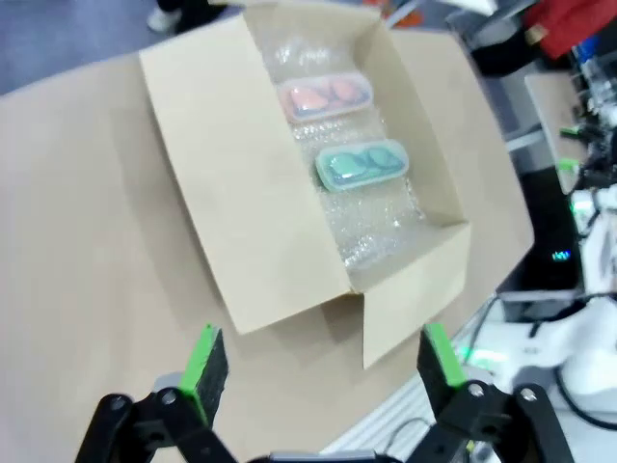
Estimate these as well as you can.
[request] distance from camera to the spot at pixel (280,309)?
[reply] 35.8 centimeters.
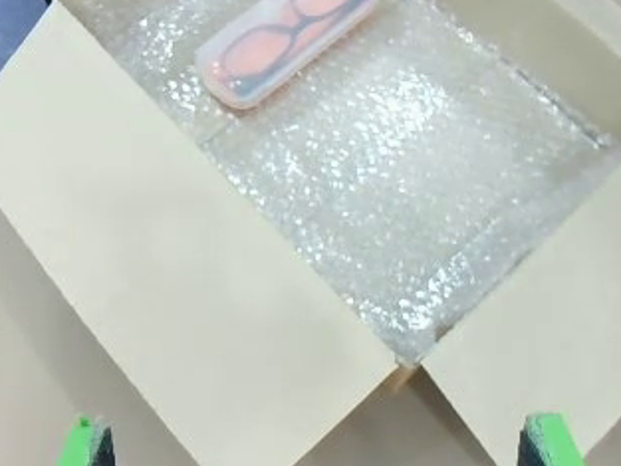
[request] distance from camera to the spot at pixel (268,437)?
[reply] 39.2 centimeters.
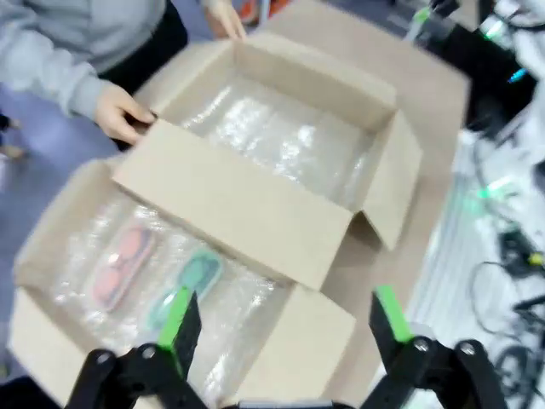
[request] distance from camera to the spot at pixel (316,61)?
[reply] 58.0 centimeters.
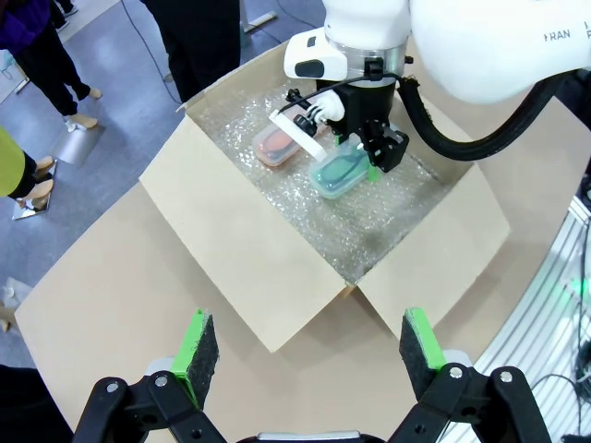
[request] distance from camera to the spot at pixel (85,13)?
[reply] 232.0 centimeters.
